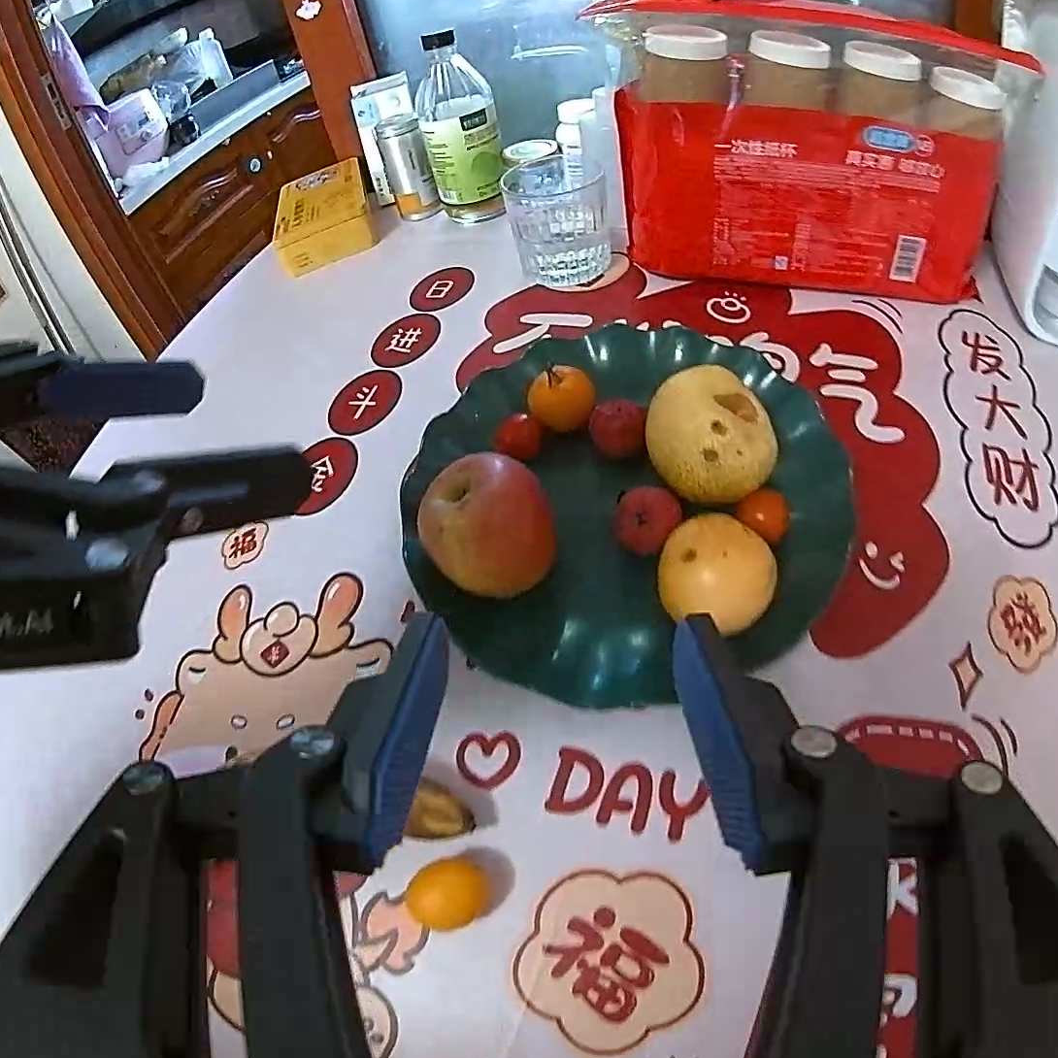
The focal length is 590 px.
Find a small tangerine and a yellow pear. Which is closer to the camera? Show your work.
Small tangerine: at (561, 398), depth ≈ 33.8 cm
Yellow pear: at (711, 437), depth ≈ 26.8 cm
Comparison: 26.8 < 33.8
Closer to the camera: yellow pear
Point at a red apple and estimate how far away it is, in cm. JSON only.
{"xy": [486, 524], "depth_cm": 26.0}
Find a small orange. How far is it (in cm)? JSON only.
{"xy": [447, 895], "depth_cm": 19.1}
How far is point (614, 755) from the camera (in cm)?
24.6
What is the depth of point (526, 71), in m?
0.505
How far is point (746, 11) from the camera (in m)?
0.282
